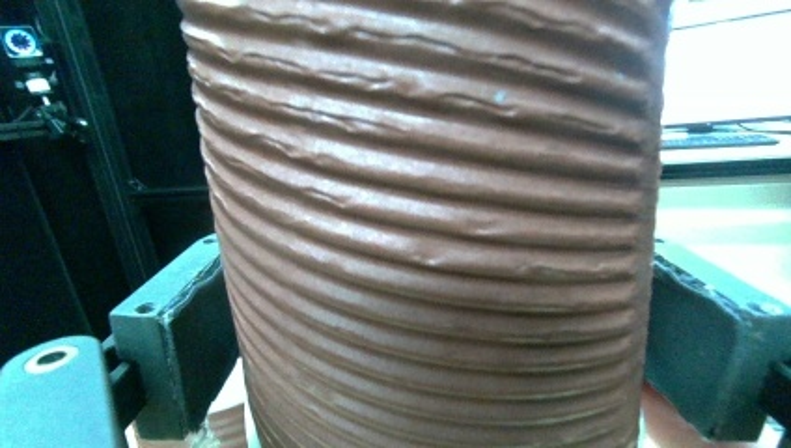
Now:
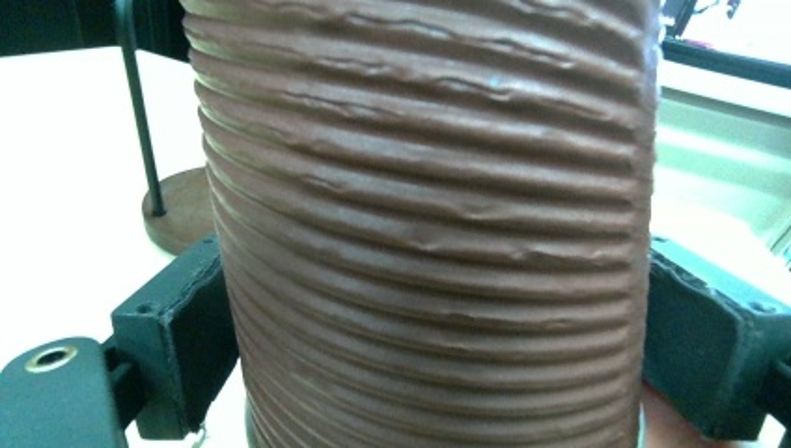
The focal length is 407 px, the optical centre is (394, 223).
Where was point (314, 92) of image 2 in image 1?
moved
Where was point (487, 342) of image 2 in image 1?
moved
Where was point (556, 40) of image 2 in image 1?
moved
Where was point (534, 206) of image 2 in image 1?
moved
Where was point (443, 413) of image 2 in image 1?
moved
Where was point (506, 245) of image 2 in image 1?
moved
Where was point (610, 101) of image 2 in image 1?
moved
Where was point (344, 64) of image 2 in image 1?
moved
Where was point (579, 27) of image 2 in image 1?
moved
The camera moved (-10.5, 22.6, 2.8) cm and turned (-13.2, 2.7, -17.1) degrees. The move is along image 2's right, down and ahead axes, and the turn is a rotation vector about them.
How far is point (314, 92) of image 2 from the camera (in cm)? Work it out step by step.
In image 1: it moved, so can't triangulate
Estimated depth ≈ 4.4 cm
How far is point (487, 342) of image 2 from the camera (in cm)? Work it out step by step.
In image 1: it moved, so can't triangulate
Estimated depth ≈ 5.0 cm
